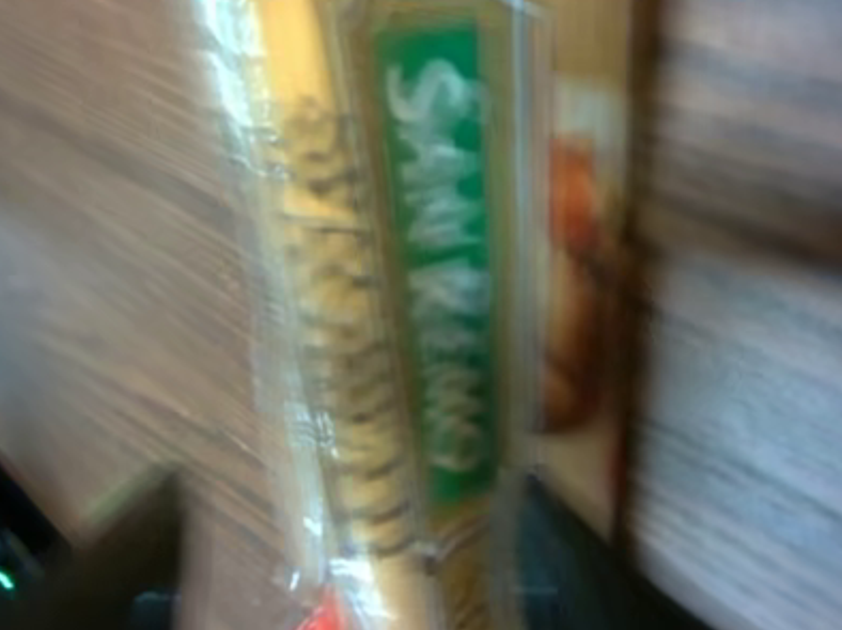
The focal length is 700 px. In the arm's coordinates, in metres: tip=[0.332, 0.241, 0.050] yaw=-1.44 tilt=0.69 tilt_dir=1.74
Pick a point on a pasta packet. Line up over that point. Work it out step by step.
Pasta packet: at (407, 293)
Going straight down, the gripper lands at: (366, 481)
Offset right in the picture ≈ -0.001 m
Offset up in the picture ≈ 0.025 m
Picture right, in the arm's axes = (cos(yaw), sin(yaw)) = (cos(-1.44), sin(-1.44)) = (0.130, -0.991)
Picture up, in the arm's axes = (-sin(yaw), cos(yaw)) = (0.991, 0.130)
Move = offset right · picture right + offset up · picture up = -0.001 · (0.130, -0.991) + 0.025 · (0.991, 0.130) = (0.025, 0.004) m
Target = tip + move = (0.332, 0.241) + (0.025, 0.004) = (0.357, 0.245) m
Length of the move = √(0.025² + 0.004²) = 0.025 m
Lined up to begin with (within 0.02 m)? 0.025 ≥ 0.02, so no
